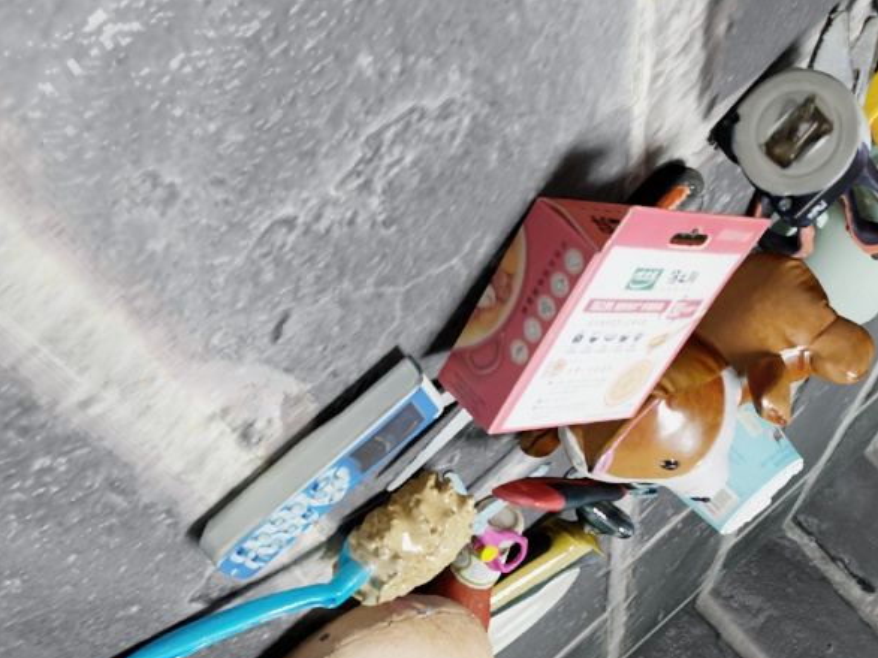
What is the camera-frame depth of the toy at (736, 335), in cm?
83.2
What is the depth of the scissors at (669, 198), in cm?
71.4
